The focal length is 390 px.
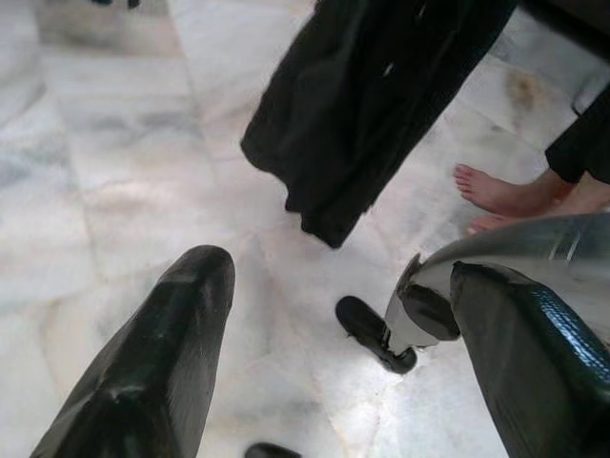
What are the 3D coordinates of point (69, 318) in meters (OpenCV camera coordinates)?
(-0.440, 0.161, 0.705)

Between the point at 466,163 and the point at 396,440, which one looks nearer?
the point at 396,440

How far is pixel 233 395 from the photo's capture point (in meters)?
0.696

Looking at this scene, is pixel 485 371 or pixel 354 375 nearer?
pixel 485 371

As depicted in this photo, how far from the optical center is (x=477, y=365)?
8.8 centimetres

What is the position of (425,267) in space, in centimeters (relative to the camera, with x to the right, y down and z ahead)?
(13.2, 4.1, 42.9)

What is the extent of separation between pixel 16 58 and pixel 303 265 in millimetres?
807

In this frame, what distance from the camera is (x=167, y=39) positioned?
37.82 inches

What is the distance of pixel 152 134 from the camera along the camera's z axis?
870mm

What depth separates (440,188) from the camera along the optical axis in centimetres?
96.8

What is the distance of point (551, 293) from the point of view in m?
0.074

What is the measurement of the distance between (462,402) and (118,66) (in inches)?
42.24

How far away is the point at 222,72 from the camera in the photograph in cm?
95.8

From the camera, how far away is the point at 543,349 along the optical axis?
0.211 feet

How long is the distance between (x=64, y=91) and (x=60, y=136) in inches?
4.69

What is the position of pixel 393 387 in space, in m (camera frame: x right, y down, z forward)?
(0.168, 0.308, 0.753)

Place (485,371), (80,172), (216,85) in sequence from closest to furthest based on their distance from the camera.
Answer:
1. (485,371)
2. (80,172)
3. (216,85)

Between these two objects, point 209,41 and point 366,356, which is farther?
point 209,41

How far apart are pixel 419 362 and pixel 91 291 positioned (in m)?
0.661

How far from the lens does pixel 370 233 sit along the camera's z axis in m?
0.877

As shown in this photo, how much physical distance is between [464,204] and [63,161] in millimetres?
933

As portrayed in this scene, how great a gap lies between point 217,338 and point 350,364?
71.5 cm

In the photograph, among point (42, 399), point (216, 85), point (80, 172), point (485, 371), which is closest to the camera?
point (485, 371)
